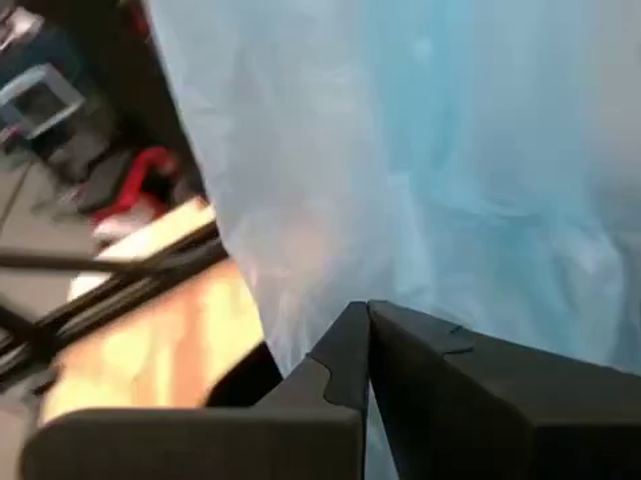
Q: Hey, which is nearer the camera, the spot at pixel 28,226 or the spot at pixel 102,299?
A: the spot at pixel 102,299
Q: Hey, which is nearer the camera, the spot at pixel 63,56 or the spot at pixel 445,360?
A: the spot at pixel 445,360
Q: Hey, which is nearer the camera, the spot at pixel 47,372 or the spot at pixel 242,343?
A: the spot at pixel 242,343
